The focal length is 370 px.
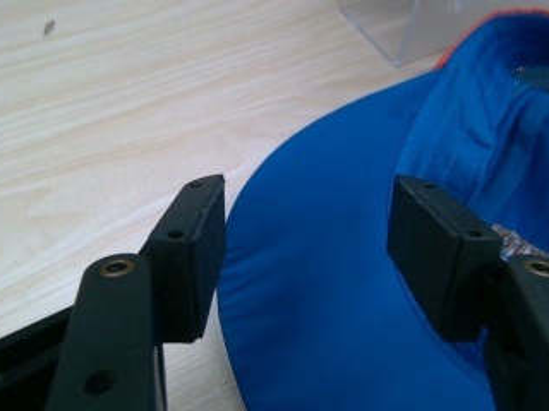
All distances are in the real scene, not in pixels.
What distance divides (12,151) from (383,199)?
0.578ft

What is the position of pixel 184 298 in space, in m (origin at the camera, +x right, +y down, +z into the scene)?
(-0.019, 0.020, 0.078)

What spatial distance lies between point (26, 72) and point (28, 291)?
13.3 centimetres

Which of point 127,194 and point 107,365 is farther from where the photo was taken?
point 127,194

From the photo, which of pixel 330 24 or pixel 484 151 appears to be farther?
pixel 330 24

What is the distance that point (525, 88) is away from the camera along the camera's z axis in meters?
0.16

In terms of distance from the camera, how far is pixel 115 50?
22.1 cm

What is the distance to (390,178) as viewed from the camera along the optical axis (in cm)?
14.1

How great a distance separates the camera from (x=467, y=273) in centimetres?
7.4

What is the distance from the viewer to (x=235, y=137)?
18.6 cm

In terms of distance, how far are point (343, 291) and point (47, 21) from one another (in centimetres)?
24.5

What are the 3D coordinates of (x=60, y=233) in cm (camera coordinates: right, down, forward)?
(-9.1, 1.2, 16.1)

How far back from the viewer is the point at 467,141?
13.7 cm

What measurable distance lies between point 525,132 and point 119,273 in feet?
0.52

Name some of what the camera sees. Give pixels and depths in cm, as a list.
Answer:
- brim [325,283]: 13.5 cm

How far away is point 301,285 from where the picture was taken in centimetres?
13.3

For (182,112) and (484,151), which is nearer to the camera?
(484,151)

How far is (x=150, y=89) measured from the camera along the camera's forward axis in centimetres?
20.4
